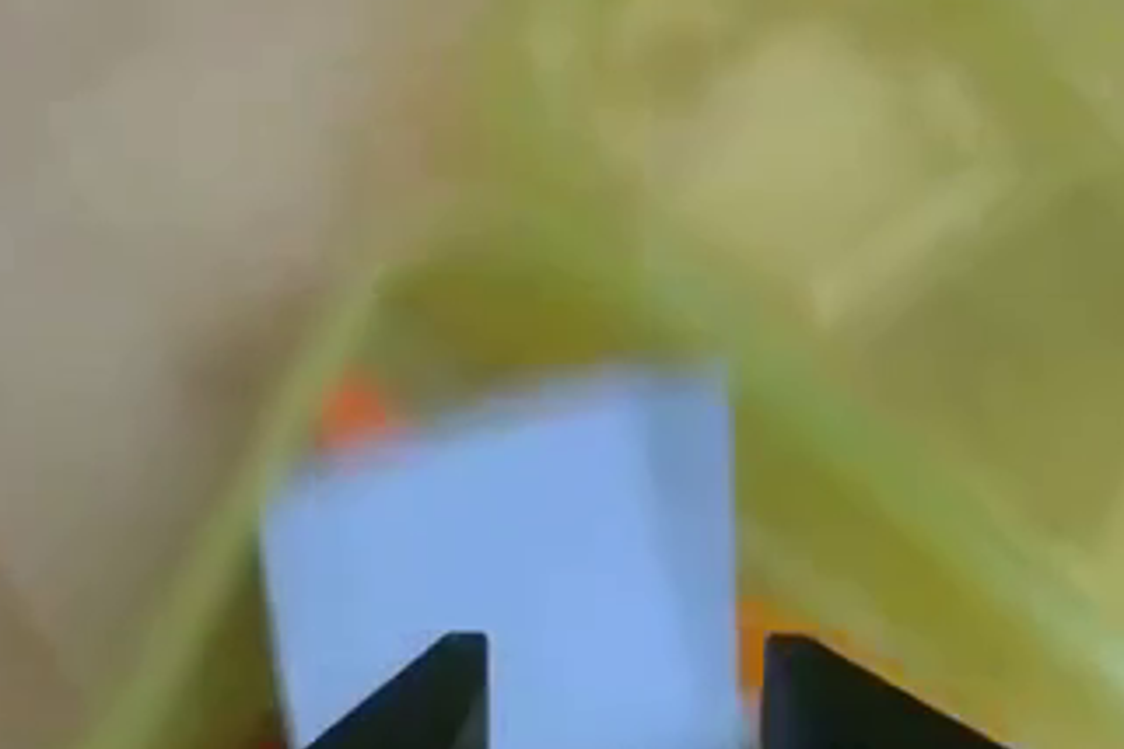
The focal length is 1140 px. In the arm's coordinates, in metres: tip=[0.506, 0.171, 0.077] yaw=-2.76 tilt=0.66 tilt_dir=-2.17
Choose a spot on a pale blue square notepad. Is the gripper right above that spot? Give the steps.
Pale blue square notepad: pixel (512, 607)
Where the gripper would land: (403, 613)
Error right in the picture ≈ 0.016 m
Error up in the picture ≈ 0.000 m
Picture right, in the arm's axes = (cos(yaw), sin(yaw)) = (cos(-2.76), sin(-2.76)) = (-0.928, -0.372)
Picture up, in the arm's axes = (-sin(yaw), cos(yaw)) = (0.372, -0.928)
Move = error right · picture right + error up · picture up = 0.016 · (-0.928, -0.372) + 0.000 · (0.372, -0.928) = (-0.015, -0.006) m
Goal = tip + move = (0.506, 0.171) + (-0.015, -0.006) = (0.491, 0.165) m
Length of the move = √((-0.015)² + (-0.006)²) = 0.016 m
Lined up (within 0.02 m)? 0.016 < 0.02, so yes
